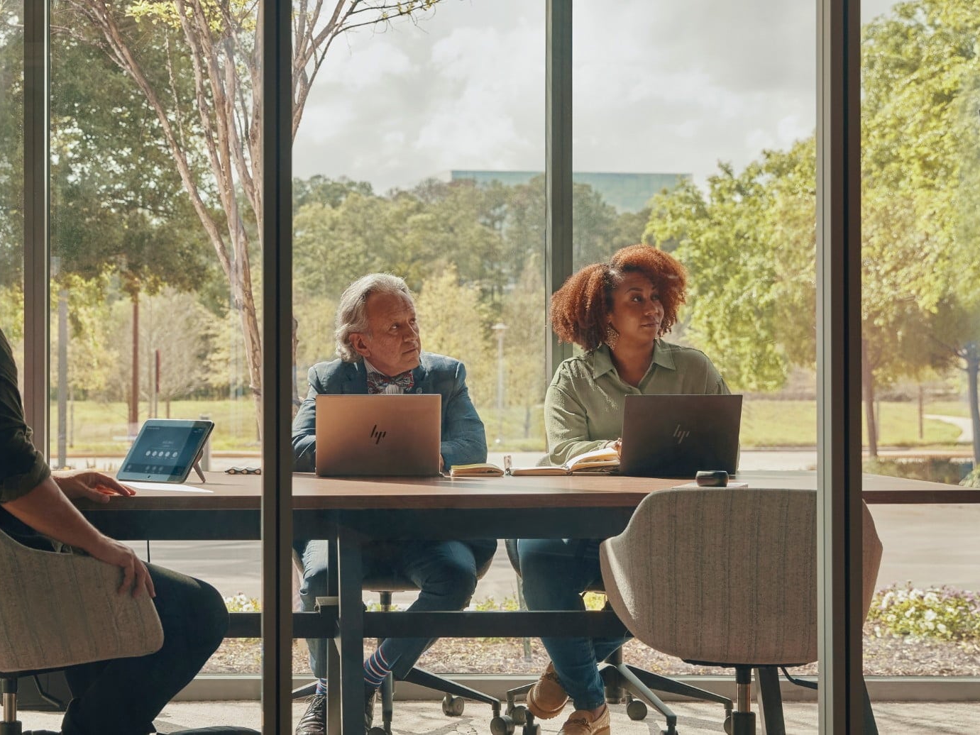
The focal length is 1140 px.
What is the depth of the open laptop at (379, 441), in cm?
278.1
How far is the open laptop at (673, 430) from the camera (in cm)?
280.5
